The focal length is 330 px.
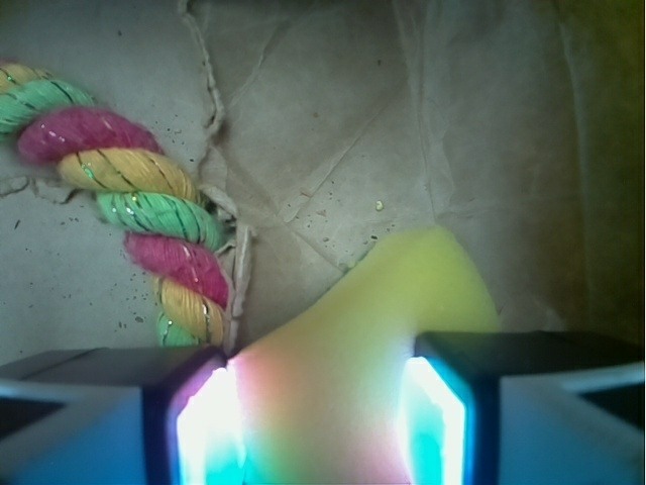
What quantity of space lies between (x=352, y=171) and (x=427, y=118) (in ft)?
0.076

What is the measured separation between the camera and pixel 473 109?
81 mm

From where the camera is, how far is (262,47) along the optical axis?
7.9cm

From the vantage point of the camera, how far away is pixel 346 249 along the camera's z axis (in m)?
0.080

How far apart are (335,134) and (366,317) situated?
44mm

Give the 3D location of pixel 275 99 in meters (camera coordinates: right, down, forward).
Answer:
(-0.008, -0.035, 0.079)

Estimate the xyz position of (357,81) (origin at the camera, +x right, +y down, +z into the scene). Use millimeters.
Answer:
(12, -41, 80)

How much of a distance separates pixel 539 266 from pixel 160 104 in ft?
0.333

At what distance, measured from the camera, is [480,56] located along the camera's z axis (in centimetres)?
8.1

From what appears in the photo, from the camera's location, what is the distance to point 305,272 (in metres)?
0.079

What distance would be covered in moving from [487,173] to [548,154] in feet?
0.059

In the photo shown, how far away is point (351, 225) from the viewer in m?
0.080

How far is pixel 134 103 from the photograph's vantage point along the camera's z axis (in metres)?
0.075

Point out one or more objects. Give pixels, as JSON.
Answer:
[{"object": "red-yellow-green striped rope", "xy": [150, 202]}, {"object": "green sponge", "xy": [404, 293]}]

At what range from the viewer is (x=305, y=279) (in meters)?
0.078
